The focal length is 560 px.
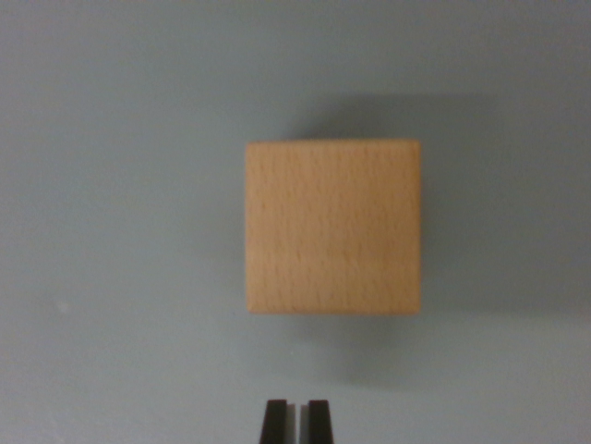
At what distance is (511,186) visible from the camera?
18.3 cm

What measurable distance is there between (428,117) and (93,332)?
0.131m

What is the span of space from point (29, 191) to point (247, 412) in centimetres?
10.3

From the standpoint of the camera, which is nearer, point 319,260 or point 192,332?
point 319,260

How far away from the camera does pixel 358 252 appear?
0.141 meters

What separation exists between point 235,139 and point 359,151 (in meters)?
0.059

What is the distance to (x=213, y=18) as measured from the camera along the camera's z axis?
0.609 ft

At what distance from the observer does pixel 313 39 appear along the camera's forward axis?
7.26 inches

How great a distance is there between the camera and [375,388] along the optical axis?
0.186 meters

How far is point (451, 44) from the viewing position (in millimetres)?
183

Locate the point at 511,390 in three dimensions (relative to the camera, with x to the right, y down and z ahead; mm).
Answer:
(68, 52, 184)

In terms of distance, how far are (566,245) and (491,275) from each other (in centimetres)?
2.5

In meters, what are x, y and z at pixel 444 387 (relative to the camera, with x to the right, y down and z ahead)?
(0.047, 0.052, 0.185)

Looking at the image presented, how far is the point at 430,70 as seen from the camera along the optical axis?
0.601 feet

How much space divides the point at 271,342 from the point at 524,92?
0.377 feet

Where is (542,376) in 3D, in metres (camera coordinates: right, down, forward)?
(0.078, 0.048, 0.183)

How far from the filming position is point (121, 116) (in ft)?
0.615

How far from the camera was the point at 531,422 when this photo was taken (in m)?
0.184

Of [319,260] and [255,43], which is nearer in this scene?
[319,260]

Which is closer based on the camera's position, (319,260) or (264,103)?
(319,260)

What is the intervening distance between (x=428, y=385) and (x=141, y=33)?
0.486 ft
